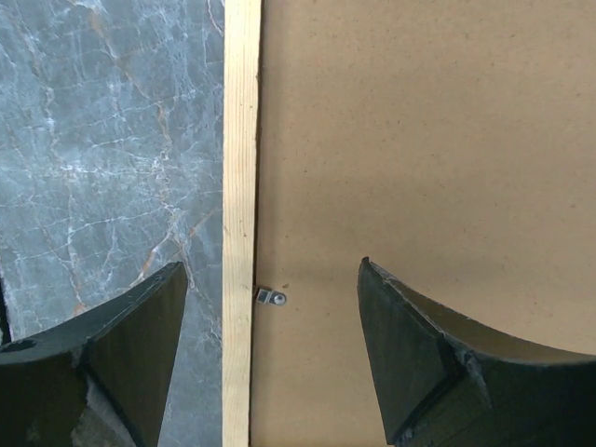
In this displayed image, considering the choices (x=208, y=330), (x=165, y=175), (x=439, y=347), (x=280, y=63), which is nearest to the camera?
(x=439, y=347)

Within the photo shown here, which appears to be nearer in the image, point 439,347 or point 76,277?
point 439,347

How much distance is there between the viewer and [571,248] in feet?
0.687

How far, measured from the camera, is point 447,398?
7.3cm

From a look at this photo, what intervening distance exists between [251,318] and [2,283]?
140mm

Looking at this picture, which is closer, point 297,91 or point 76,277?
point 297,91

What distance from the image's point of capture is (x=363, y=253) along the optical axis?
205mm

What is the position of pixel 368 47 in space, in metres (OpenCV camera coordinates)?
(0.030, -0.076, 0.176)

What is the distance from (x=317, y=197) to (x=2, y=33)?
0.163 meters

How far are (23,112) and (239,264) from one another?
0.127 metres

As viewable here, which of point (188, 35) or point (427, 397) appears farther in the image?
point (188, 35)

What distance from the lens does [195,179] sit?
0.655 ft

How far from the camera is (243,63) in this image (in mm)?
167

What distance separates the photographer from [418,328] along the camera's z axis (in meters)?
0.088

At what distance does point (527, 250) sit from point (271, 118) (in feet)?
0.472

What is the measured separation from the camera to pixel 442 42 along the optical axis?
6.97 inches

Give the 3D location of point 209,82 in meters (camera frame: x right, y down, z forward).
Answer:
(-0.042, -0.066, 0.186)

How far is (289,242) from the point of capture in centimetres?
20.2

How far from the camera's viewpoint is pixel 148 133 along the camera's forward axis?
0.628ft

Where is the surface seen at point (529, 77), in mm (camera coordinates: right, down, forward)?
(102, -65, 183)

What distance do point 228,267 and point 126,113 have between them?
8.9 centimetres

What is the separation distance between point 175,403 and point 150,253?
9.8 centimetres

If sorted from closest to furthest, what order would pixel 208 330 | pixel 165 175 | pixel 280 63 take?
pixel 280 63
pixel 165 175
pixel 208 330

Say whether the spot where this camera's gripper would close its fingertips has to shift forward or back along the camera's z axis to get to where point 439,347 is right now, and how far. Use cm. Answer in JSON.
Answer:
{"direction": "back", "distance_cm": 7.2}

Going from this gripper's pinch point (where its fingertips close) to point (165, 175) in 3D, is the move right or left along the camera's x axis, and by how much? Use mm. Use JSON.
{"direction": "left", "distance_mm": 57}

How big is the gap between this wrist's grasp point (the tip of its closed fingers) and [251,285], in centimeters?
5.2

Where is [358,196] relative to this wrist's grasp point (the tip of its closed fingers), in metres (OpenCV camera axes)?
(0.039, -0.030, 0.047)
